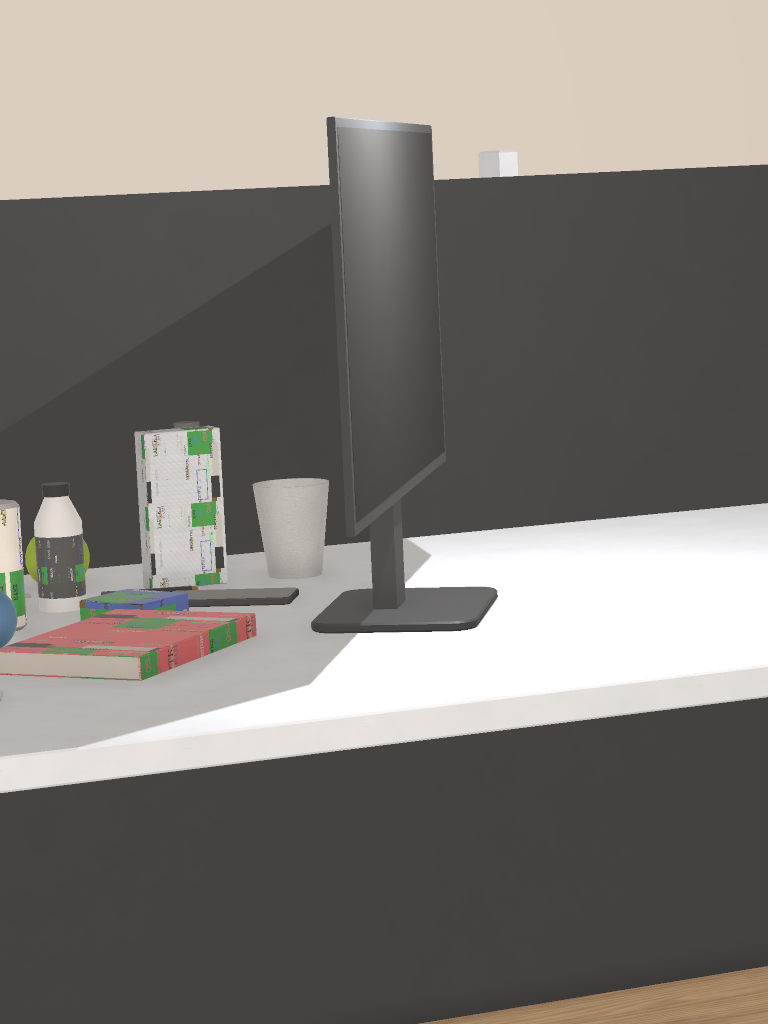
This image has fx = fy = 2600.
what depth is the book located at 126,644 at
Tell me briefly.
It's about 2.46m away.
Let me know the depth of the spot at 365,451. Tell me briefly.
Close to 2.44m.
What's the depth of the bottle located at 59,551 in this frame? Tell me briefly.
Its depth is about 2.80m.
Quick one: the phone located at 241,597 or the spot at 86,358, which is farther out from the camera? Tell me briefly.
The spot at 86,358 is farther.
